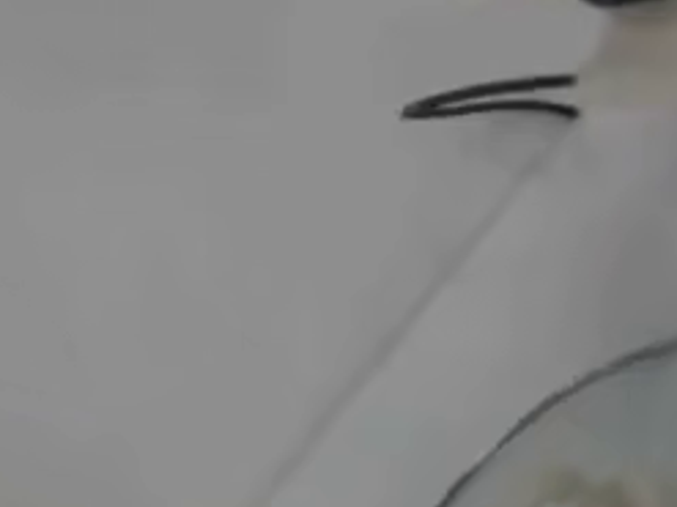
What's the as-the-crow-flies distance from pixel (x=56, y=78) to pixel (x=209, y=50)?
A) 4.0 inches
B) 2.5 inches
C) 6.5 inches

A

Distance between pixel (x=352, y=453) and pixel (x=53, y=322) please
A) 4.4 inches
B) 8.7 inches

B

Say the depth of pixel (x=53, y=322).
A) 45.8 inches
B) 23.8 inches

B

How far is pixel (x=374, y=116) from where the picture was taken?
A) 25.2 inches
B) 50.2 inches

A

